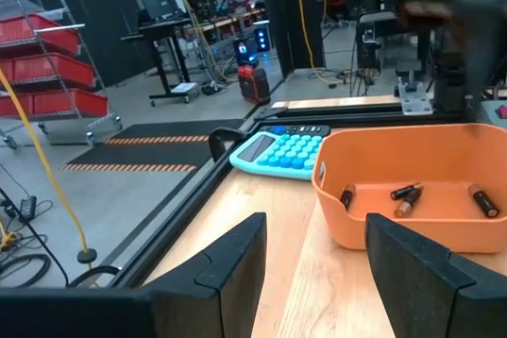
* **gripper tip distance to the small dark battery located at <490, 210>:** 11.6 in
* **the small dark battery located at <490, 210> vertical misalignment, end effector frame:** 3.7 in down
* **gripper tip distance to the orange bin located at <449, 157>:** 12.5 in
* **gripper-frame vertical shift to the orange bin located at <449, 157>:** 2.2 in down
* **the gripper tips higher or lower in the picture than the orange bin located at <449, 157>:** lower
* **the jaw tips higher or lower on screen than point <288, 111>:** lower
